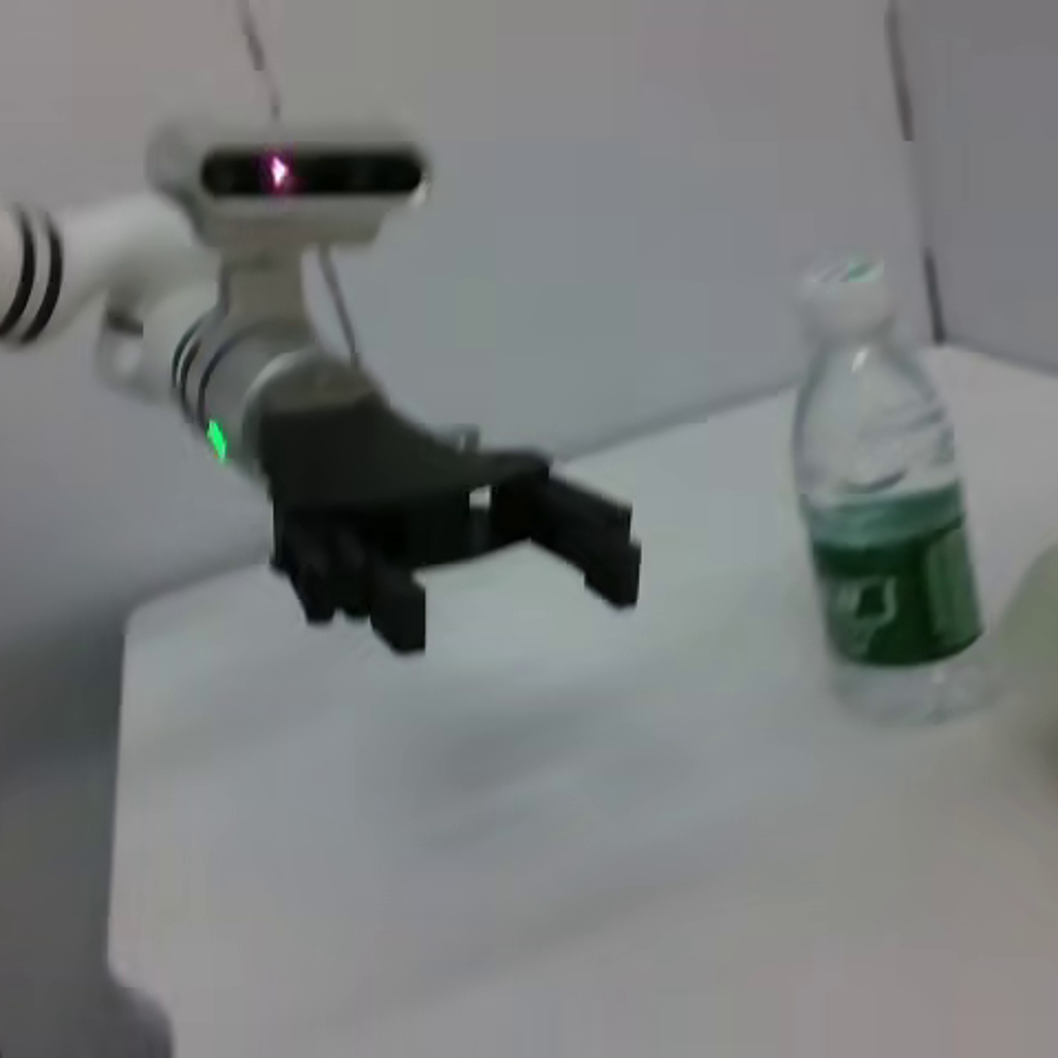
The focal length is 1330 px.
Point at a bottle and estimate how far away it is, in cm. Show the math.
Location: (876, 441)
Opposite edges: (841, 264), (920, 720)
Span in the image = √((920 − 841)² + (720 − 264)²) = 463 px
Actual span ≈ 17.9 cm
Distance = focal length × actual span ÷ span in the image = 1330 × 17.9 ÷ 463 = 51.4 cm
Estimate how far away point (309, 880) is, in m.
0.527
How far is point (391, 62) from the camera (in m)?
0.822
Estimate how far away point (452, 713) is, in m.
0.626
